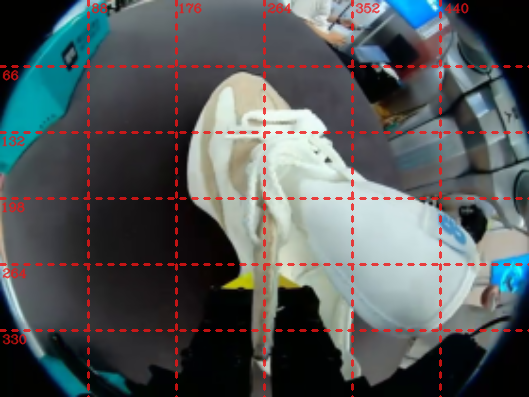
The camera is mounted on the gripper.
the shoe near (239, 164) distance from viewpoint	10 centimetres
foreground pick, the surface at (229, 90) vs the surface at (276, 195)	the surface at (276, 195)
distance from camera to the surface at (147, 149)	16 centimetres
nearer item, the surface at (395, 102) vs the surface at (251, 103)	the surface at (251, 103)
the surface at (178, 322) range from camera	14 centimetres
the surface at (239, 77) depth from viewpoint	11 centimetres
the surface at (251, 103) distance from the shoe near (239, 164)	5 centimetres
